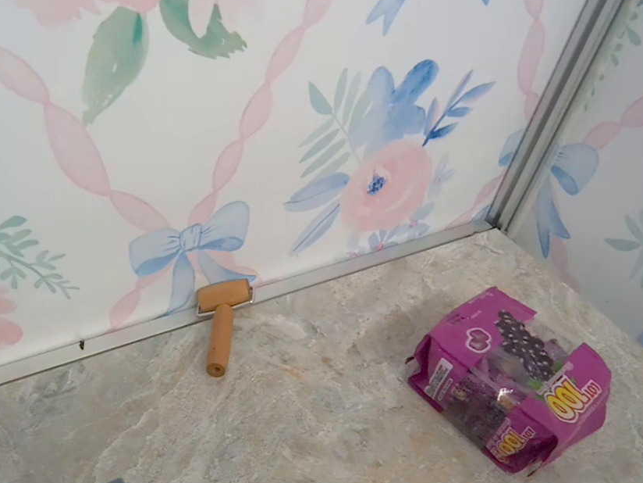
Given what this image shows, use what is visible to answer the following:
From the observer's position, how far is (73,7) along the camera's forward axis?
397 millimetres

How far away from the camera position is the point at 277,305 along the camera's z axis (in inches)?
24.15

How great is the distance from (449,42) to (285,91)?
0.21m

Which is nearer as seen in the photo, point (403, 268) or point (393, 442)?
point (393, 442)

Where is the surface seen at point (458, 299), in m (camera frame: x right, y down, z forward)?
(0.163, 0.072, 0.684)

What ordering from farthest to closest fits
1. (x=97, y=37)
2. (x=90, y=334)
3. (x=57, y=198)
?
(x=90, y=334) → (x=57, y=198) → (x=97, y=37)

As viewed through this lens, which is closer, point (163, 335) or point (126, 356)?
point (126, 356)

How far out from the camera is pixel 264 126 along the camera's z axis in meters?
0.55

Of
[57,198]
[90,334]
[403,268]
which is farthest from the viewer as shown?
[403,268]

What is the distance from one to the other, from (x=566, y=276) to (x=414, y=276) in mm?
250

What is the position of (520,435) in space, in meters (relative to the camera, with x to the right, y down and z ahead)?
(0.175, 0.165, 0.486)

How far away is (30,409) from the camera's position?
44.0 centimetres

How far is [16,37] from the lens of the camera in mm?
380

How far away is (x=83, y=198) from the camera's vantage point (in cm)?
46.7

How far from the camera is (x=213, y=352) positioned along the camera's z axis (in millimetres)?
513

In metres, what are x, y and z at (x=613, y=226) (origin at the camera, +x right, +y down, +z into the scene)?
(0.364, -0.009, 0.757)

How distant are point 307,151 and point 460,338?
0.802 ft

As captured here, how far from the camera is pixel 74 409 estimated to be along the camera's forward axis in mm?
451

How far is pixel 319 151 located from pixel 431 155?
0.18 meters

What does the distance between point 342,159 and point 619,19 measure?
36.2 centimetres

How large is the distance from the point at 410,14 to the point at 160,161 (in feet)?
0.94

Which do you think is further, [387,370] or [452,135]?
[452,135]

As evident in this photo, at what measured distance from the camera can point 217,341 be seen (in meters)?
0.53
